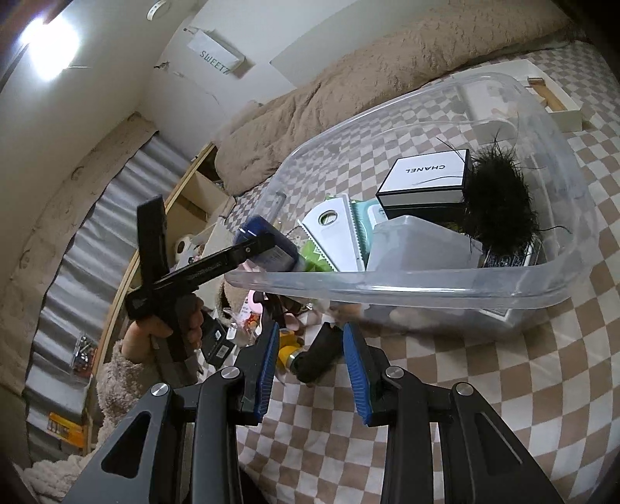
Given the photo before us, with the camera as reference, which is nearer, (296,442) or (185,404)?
(185,404)

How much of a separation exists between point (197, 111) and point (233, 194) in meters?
0.600

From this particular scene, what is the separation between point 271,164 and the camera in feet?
3.294

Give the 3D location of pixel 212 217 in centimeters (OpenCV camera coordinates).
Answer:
(-57.0, -27.7, 125.4)

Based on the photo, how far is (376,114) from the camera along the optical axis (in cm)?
30.4

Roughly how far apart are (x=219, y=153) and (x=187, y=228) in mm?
456

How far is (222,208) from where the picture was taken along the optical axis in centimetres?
119.3

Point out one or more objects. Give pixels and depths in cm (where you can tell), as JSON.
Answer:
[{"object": "grey box", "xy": [415, 248]}, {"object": "white box", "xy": [424, 176]}, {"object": "beige duvet", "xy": [349, 78], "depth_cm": 70.2}, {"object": "white tray", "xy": [558, 105]}, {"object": "checkered bed sheet", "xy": [504, 388]}, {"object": "clear plastic container", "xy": [426, 279]}]

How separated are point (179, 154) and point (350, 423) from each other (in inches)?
67.72

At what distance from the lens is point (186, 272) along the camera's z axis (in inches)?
7.88

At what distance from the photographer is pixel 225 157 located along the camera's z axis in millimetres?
1074

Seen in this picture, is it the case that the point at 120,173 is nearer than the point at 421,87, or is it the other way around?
the point at 421,87

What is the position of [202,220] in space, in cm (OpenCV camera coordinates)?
(-66.4, -27.6, 131.6)

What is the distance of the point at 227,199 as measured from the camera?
1.219 metres

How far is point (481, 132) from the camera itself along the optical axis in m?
0.234

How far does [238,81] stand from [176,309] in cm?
126.3

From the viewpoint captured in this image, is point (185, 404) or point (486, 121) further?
point (486, 121)

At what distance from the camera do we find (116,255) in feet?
2.991
